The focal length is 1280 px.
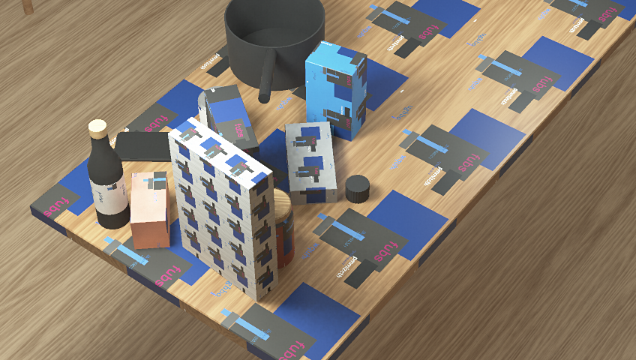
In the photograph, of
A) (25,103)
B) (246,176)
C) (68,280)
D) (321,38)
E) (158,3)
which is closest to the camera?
(246,176)

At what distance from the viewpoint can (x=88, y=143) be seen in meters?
3.50

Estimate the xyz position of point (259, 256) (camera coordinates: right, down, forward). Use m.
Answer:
(-0.096, 0.126, 2.119)

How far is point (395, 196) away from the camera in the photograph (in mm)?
2358

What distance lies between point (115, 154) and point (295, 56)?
46.0 cm

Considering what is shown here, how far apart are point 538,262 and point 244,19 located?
104.1 centimetres

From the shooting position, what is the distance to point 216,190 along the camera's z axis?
206.7cm

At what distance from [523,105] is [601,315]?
0.78 meters

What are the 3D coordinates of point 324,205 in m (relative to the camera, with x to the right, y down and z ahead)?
(0.012, 0.046, 2.346)

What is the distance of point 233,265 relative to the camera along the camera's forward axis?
2175mm

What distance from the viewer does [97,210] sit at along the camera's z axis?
2290 millimetres

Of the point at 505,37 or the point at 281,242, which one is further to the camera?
the point at 505,37

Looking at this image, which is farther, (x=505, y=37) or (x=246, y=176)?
(x=505, y=37)

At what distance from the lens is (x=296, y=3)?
2.63m

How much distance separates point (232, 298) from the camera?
219.8cm

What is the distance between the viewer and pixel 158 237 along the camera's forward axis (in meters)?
2.26

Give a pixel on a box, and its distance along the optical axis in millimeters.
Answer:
[337, 88], 2376 millimeters

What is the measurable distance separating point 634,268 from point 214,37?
140.9 centimetres
